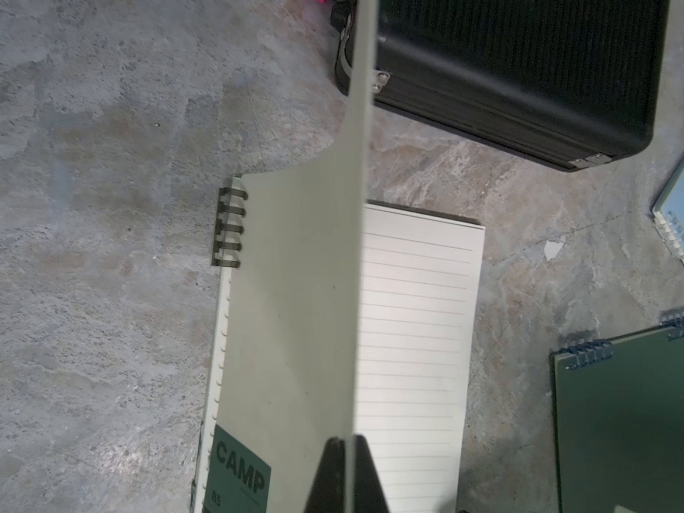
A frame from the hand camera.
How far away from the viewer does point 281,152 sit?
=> about 21.2 centimetres
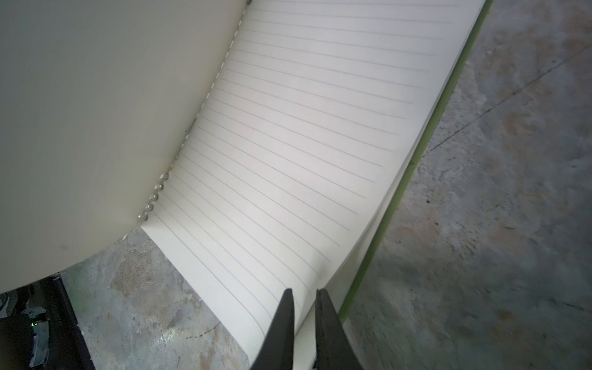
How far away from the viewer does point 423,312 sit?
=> about 10.0 centimetres
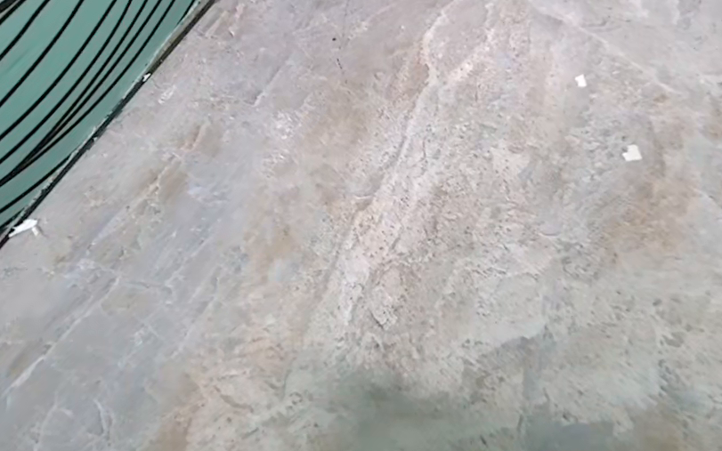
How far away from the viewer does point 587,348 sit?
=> about 17.9 centimetres
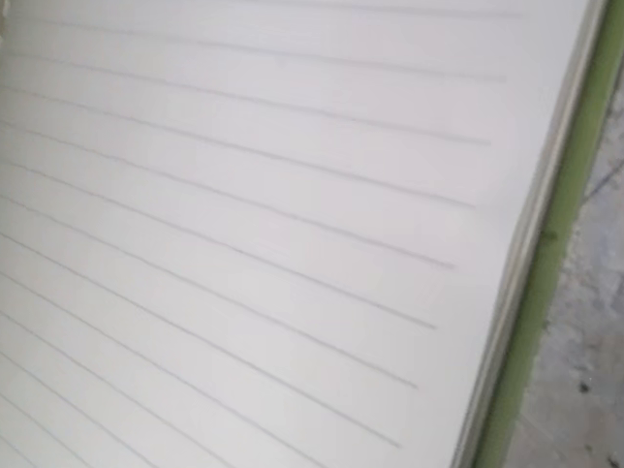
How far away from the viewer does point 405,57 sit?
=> about 11.3 centimetres
